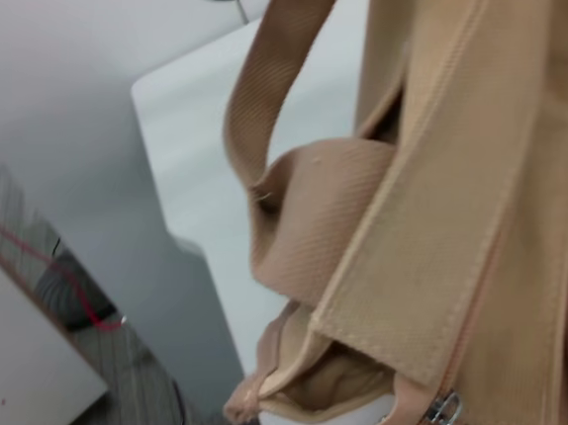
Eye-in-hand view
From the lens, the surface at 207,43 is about eighty-two centimetres away.
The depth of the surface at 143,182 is ninety centimetres.
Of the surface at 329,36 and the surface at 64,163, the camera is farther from the surface at 64,163.
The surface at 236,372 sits one hundred nineteen centimetres from the camera.
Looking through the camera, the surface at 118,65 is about eighty centimetres away.
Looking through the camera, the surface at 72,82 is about seventy-nine centimetres away.
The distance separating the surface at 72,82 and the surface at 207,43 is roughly eighteen centimetres.
